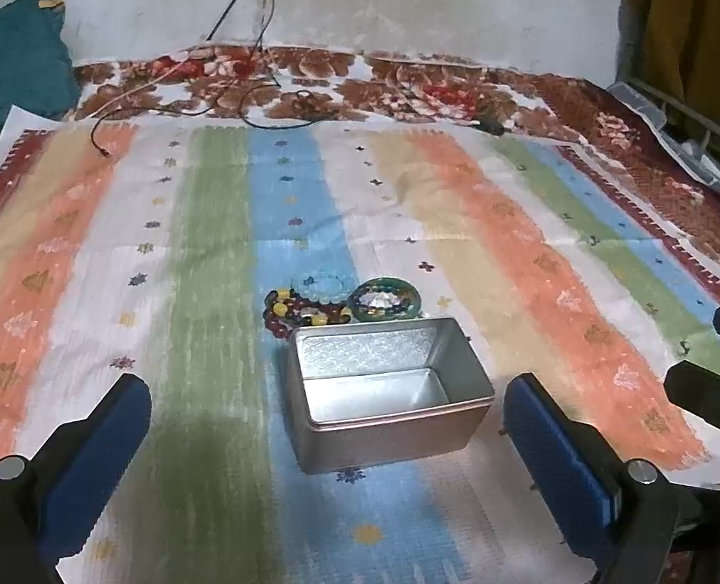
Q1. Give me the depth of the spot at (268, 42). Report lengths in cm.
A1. about 100.5 centimeters

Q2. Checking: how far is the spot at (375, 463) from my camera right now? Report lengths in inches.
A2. about 12.7 inches

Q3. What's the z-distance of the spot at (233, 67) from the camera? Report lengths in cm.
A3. about 96.8 centimeters

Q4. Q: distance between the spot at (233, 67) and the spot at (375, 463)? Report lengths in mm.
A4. about 1007 millimeters

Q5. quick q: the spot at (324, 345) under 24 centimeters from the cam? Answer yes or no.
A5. no

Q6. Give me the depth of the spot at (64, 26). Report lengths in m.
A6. about 0.812 meters

